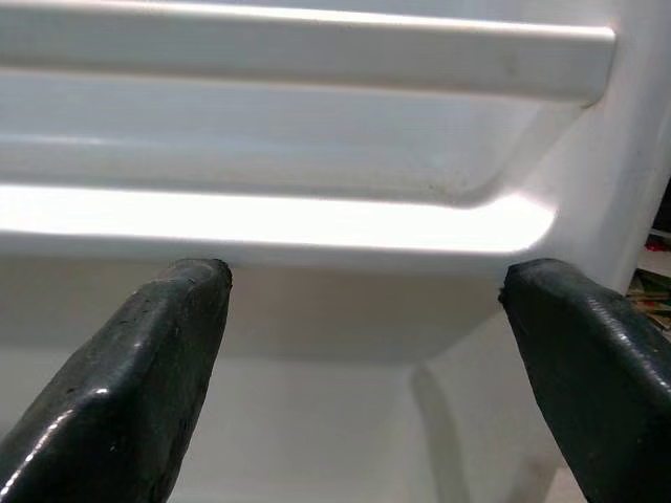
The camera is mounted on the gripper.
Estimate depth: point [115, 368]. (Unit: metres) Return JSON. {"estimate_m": 0.057}
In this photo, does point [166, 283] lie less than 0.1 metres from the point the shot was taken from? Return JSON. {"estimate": true}
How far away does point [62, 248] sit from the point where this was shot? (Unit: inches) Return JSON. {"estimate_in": 3.8}
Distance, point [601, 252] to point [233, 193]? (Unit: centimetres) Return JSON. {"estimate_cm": 9.3}
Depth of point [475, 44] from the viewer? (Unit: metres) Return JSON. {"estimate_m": 0.075}
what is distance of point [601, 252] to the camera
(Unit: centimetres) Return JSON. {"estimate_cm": 10.5}
